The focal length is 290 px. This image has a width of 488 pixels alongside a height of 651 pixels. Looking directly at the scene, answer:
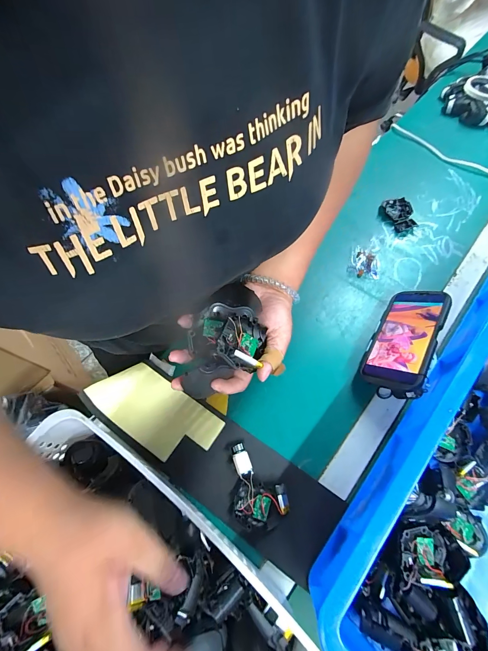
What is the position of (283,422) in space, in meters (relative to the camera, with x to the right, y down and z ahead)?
(0.059, 0.145, 0.432)

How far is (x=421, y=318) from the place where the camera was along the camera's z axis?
1.402 feet

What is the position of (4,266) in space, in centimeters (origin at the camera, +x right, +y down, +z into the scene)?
(-12.7, -3.1, 15.3)

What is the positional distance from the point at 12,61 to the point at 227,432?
0.407 metres

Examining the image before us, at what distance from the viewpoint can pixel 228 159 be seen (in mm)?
162

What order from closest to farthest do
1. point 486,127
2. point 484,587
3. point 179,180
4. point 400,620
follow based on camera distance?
1. point 179,180
2. point 400,620
3. point 484,587
4. point 486,127

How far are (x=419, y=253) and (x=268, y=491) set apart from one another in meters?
0.493

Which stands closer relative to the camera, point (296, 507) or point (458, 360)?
point (296, 507)

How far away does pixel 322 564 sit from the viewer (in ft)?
1.128

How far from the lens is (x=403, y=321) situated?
44.2 cm

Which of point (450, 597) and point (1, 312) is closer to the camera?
point (1, 312)

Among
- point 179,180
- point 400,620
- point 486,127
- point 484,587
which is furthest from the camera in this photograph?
point 486,127

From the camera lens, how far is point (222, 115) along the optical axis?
149 millimetres

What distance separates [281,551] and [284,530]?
0.021 metres

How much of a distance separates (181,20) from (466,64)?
3.709ft

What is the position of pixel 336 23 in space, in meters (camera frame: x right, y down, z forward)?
(0.051, -0.165, 0.157)

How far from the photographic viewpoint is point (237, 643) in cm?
28.9

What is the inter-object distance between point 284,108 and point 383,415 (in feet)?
1.344

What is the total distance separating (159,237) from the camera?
0.179 m

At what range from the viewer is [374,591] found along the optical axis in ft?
1.050

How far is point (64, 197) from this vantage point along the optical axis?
0.466 feet

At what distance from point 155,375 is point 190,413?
0.080m

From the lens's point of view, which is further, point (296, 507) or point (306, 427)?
point (306, 427)
